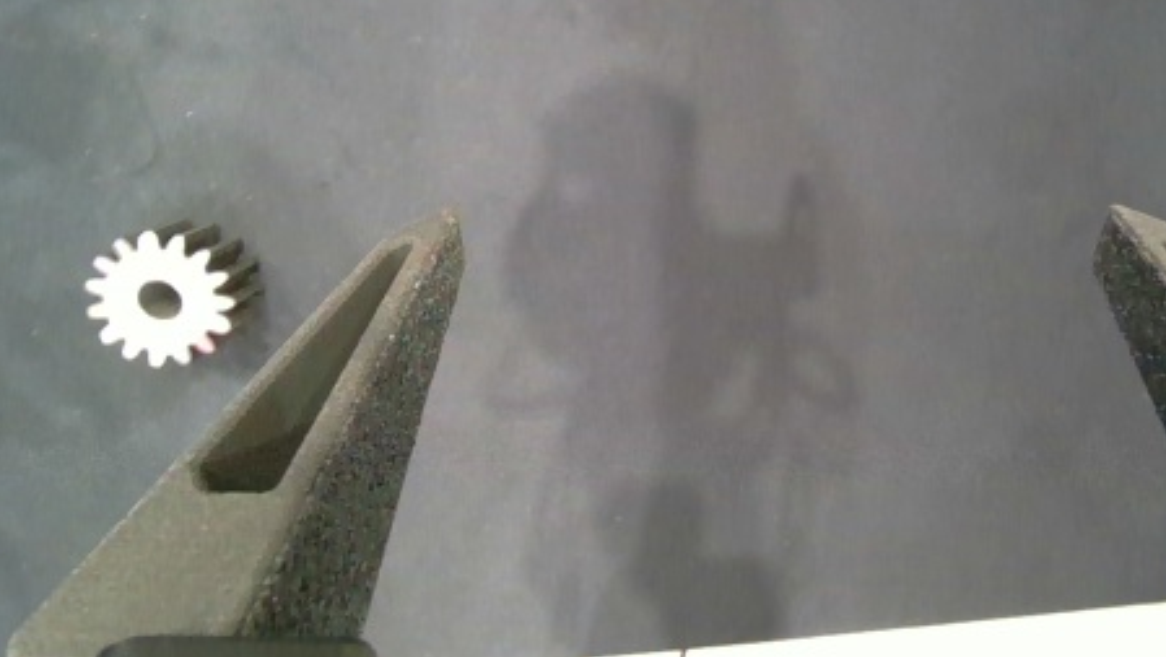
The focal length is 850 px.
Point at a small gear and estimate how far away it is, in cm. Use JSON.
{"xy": [175, 286], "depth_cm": 30.3}
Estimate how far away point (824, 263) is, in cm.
36.4
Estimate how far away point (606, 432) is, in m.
0.369
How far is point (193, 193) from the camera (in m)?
0.325
